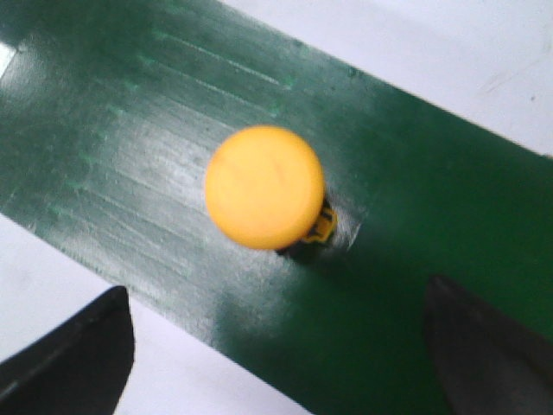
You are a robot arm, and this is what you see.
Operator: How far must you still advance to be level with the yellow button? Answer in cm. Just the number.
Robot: 2.8
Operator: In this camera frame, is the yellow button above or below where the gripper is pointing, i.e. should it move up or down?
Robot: up
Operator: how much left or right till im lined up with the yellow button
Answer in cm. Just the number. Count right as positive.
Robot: -0.6
